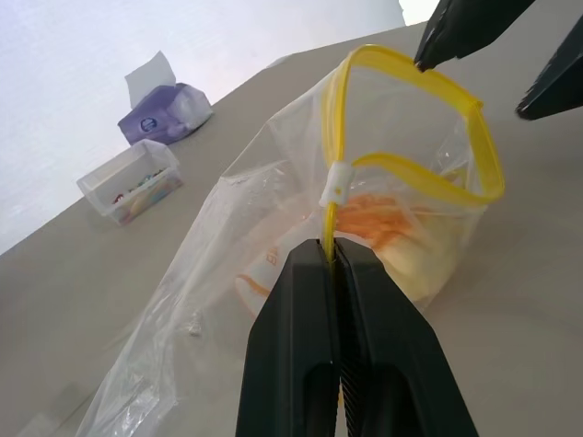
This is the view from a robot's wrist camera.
Need depth of pixel column 156, row 217 from the camera. Tell me briefly. -> 411 mm from the camera.
For the log: distance between pixel column 106, row 71 and pixel column 270, row 306? Tell me briefly. -> I get 826 mm.
Need depth of pixel column 164, row 114 from the camera. Tell me briefly. -> It's 608 mm away.
Which would the camera see as farther away: pixel column 409, row 244 or pixel column 387, row 281? Tell me briefly. -> Looks like pixel column 409, row 244.
Am I right that pixel column 544, row 109 is closer to the camera than pixel column 270, row 306, or not? -> No.
What distance separates pixel column 106, row 71 from the camera? Tell me briefly. -> About 741 mm from the camera.
